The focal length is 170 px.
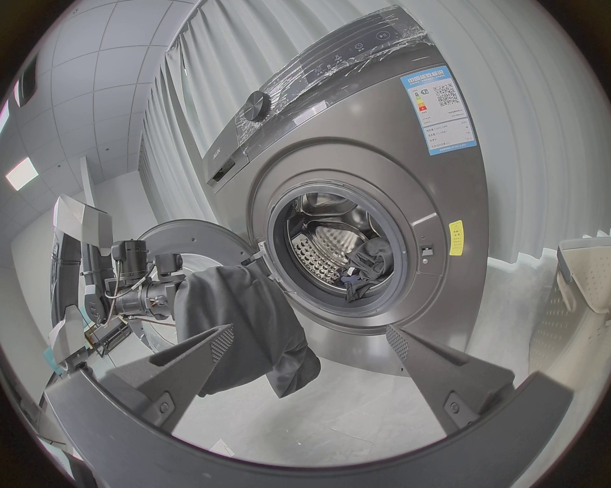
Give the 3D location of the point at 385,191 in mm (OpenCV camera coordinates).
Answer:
(120, -79, 227)

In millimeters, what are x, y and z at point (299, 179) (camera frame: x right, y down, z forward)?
(-12, -120, 298)

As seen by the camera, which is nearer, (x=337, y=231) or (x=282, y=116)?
(x=282, y=116)

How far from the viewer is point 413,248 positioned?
0.239 m

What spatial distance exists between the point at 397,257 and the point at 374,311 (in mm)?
153

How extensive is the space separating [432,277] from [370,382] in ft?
1.484

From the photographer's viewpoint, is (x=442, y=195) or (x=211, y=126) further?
(x=211, y=126)

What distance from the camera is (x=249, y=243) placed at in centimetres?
46.9

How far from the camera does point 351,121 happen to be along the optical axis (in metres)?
0.197

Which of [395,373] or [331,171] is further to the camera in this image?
[395,373]

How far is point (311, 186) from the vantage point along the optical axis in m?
0.283

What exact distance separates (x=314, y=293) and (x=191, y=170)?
4.715 feet

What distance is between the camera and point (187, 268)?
36.6 cm

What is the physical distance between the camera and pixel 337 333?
44.2cm

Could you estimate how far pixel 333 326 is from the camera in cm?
43.9

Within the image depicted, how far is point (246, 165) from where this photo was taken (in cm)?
33.5

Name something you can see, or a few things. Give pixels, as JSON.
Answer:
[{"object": "garment", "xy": [241, 323]}]

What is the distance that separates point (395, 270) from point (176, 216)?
2.157 meters
